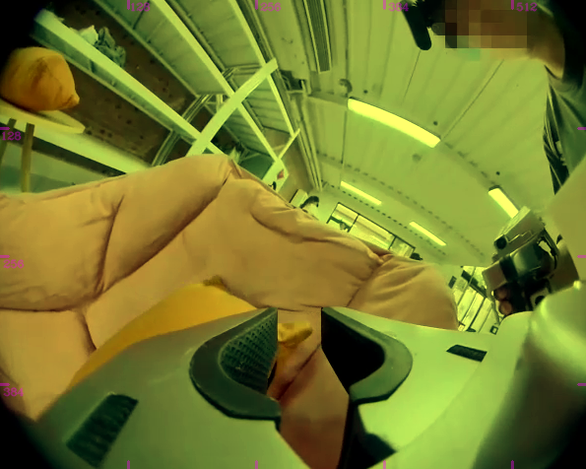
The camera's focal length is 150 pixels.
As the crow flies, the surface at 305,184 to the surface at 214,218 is 520 centimetres.
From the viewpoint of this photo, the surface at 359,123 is 212 centimetres away.
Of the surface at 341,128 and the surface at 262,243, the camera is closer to the surface at 262,243.
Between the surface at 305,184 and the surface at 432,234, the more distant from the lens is the surface at 305,184.
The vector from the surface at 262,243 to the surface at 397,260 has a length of 25 centimetres.
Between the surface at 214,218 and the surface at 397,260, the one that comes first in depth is the surface at 397,260.
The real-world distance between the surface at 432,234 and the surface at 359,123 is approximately 333 centimetres.
